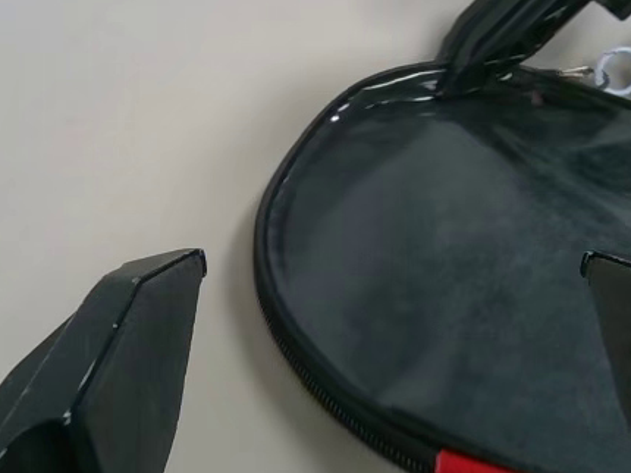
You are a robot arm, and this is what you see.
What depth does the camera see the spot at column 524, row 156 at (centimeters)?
Approximately 22.3 cm.
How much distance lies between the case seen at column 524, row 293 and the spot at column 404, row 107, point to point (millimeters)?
Approximately 95 mm.
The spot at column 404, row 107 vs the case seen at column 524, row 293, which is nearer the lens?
The case seen at column 524, row 293.
